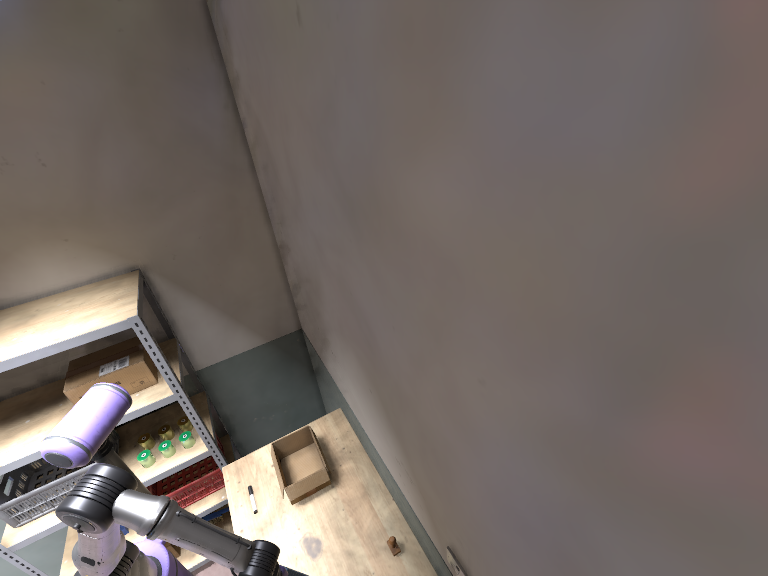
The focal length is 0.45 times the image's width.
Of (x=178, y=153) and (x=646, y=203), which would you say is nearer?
(x=646, y=203)

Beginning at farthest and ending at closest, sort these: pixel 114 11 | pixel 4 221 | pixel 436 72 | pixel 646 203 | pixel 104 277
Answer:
pixel 104 277 → pixel 4 221 → pixel 114 11 → pixel 436 72 → pixel 646 203

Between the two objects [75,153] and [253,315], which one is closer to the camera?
[75,153]

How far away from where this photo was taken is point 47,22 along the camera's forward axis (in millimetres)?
1264

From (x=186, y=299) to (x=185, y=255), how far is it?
0.247 meters

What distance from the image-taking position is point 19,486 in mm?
1791

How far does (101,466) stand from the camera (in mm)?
884

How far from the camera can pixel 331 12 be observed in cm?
60.9

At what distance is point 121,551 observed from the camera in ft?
3.630

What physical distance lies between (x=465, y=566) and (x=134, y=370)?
1501mm

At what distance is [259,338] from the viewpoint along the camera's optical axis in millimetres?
2236

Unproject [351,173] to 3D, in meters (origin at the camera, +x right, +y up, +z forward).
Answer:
(-0.069, 0.242, 0.772)

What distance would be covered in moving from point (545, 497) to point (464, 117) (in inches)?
21.72

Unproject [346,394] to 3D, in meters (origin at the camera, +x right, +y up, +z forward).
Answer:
(-0.181, -0.514, 1.765)

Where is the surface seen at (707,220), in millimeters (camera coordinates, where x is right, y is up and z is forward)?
(224, 47, 253)

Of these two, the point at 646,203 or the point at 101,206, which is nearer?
the point at 646,203

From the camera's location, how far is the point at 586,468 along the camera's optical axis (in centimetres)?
45.0

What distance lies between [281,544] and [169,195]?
1.588 meters

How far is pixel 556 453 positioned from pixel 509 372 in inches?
4.68

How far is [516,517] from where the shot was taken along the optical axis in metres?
0.659

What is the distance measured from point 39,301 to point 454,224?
6.260ft

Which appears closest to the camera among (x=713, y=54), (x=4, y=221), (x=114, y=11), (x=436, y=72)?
(x=713, y=54)

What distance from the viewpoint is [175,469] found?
5.916 ft
